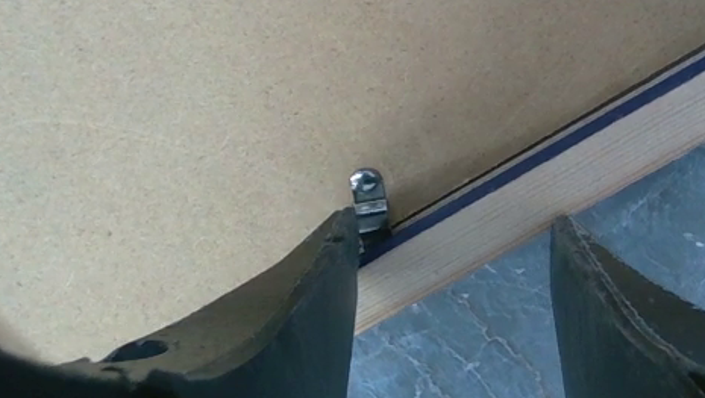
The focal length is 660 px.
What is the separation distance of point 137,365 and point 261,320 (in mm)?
21

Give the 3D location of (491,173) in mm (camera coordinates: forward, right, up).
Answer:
(147, 32, 6)

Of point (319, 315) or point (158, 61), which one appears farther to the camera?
point (158, 61)

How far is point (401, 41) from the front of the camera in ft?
0.454

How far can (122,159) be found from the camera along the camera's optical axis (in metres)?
0.156

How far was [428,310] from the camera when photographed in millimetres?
179

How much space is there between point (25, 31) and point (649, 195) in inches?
5.81

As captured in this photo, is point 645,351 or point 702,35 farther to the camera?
point 702,35

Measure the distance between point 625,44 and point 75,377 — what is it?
12.6 cm

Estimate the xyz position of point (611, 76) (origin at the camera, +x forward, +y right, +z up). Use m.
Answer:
(0.137, 0.058, 0.027)

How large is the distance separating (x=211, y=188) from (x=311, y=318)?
68 mm

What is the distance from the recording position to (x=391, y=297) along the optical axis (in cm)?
15.5

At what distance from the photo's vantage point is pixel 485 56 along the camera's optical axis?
0.453 ft

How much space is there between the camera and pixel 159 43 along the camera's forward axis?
0.143 meters

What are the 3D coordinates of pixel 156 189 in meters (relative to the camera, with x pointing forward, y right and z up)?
(0.158, -0.043, 0.002)

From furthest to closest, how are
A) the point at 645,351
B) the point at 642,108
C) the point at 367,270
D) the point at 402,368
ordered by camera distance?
the point at 402,368
the point at 367,270
the point at 642,108
the point at 645,351

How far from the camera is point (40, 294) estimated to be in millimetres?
173

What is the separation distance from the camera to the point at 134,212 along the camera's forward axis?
0.161 metres

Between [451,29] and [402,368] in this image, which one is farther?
[402,368]

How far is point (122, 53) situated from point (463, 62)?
0.072m

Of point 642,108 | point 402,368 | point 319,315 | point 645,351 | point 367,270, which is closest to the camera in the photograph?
point 645,351

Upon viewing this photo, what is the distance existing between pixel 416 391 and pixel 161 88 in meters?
0.108

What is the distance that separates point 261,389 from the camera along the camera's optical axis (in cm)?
7.5
